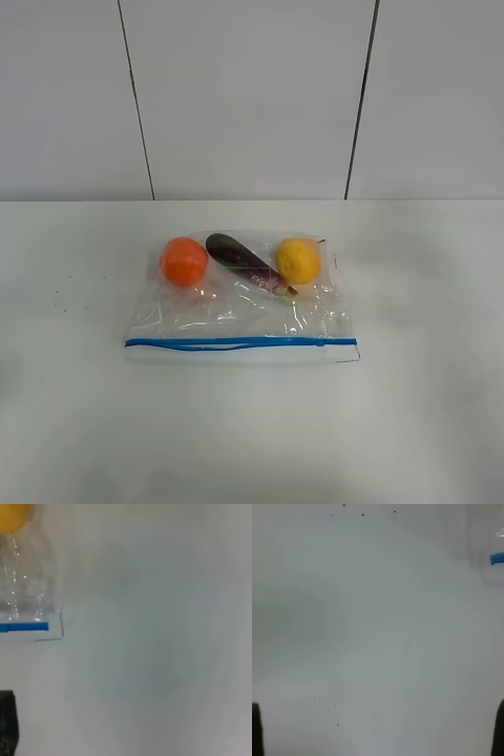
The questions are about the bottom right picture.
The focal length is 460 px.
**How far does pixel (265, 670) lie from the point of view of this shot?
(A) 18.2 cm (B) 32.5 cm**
B

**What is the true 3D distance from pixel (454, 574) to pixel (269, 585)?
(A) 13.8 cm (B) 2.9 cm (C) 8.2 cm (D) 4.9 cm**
A

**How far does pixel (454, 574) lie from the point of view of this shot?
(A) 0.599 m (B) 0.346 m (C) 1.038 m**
B

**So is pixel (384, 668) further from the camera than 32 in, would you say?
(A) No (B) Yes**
A

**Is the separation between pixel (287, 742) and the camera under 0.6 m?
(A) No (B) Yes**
B

